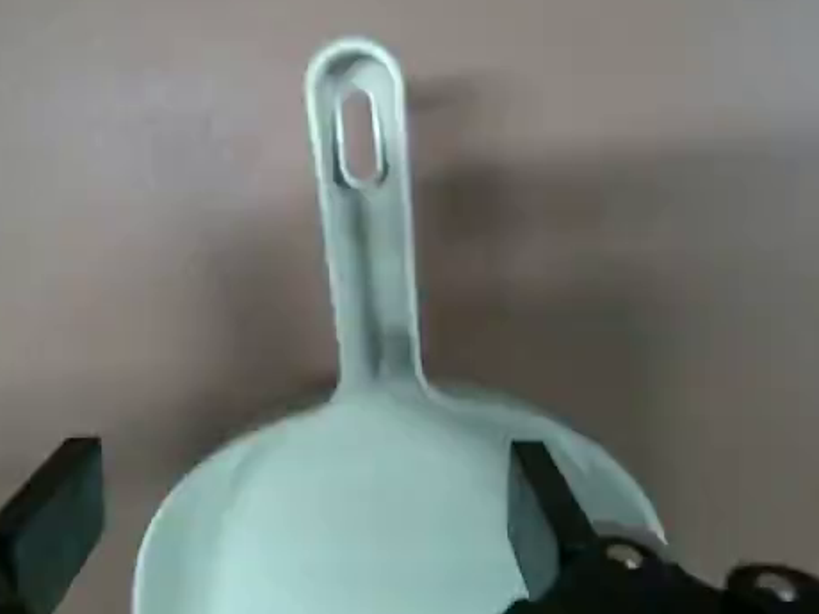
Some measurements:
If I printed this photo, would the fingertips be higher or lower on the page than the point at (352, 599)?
In the photo, the fingertips appear higher than the point at (352, 599).

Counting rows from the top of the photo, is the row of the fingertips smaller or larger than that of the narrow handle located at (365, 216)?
The row number is larger for the fingertips.

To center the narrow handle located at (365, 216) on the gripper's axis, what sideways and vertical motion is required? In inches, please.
The gripper should go 0.6 inches right and 1.4 inches up.

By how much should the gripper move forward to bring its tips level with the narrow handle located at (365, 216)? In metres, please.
0.152 metres ahead.

